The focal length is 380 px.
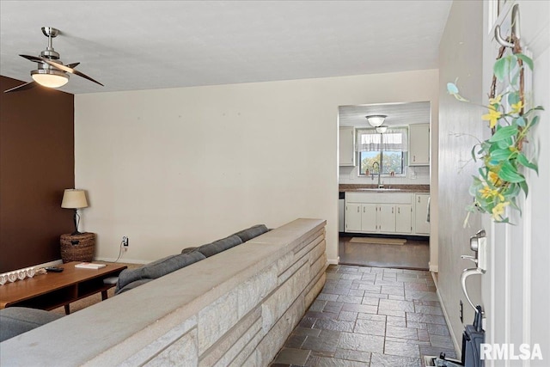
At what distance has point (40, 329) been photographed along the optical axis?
1.04 m

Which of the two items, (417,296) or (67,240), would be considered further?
(67,240)

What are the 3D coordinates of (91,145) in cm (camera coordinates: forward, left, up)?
(618, 296, 61)

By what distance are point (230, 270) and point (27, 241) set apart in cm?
486

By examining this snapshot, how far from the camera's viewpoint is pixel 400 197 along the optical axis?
730cm

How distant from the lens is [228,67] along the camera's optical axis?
466cm

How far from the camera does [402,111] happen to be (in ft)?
21.1

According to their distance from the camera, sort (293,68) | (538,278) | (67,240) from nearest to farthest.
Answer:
(538,278)
(293,68)
(67,240)

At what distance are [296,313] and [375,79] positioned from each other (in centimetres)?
329

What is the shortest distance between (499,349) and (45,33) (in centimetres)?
404

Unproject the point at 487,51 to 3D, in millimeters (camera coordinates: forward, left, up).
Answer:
(1141, -635, 392)

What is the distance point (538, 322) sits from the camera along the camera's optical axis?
746mm

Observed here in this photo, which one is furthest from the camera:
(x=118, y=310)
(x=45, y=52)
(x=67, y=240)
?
(x=67, y=240)

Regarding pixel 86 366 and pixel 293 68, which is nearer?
pixel 86 366

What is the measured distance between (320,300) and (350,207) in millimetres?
4208

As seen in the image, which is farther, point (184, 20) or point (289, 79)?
point (289, 79)

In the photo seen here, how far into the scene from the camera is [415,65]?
457 cm

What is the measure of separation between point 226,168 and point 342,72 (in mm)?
2096

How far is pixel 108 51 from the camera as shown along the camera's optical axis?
406 centimetres

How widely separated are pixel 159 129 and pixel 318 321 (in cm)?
401

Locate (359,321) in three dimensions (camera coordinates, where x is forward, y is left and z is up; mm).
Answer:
(3072, -680, -1105)

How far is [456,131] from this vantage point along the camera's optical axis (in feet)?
8.18

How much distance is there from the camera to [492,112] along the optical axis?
2.79 ft
